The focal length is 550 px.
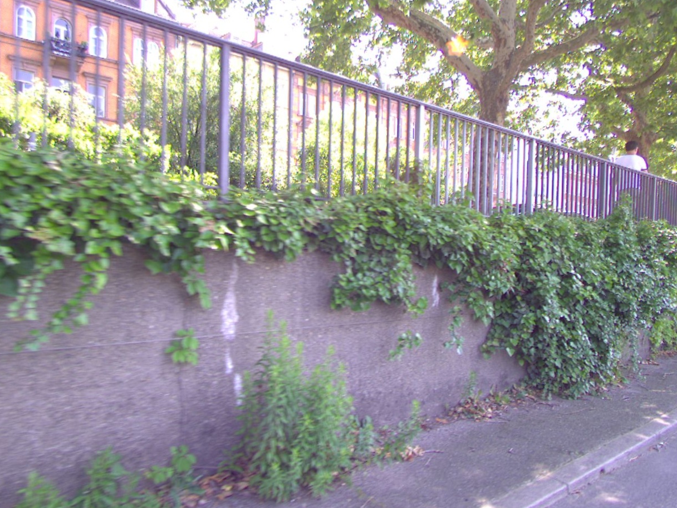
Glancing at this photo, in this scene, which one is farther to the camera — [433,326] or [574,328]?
[574,328]

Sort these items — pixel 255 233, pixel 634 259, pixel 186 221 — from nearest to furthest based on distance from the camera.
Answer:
pixel 186 221, pixel 255 233, pixel 634 259

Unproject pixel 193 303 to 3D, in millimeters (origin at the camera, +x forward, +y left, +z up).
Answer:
(3160, 844, -279)

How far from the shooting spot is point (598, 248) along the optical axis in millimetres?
6052

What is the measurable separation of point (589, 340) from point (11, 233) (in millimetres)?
5342

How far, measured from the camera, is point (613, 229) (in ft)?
21.2

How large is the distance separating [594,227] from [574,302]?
861mm

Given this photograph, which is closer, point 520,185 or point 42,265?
point 42,265

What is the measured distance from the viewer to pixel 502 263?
5.10 metres

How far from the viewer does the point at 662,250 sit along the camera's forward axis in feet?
22.9

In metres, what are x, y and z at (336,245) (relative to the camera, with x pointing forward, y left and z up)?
(3.83, 0.02, 0.06)

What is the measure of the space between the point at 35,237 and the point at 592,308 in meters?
5.29

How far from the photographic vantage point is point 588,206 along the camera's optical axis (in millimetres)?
7314

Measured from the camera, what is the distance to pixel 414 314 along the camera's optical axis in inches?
168

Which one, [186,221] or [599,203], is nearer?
[186,221]

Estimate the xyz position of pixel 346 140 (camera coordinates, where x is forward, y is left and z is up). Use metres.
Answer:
(4.17, -0.06, 0.82)

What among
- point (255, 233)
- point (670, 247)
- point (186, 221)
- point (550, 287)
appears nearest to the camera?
point (186, 221)

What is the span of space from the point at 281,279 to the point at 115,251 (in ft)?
4.15

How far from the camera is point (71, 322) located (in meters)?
2.68

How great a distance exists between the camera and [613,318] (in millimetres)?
5941

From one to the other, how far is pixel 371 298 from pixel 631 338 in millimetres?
4135

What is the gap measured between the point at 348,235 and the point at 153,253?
1.46 meters

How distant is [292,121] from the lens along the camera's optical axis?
3.80 meters
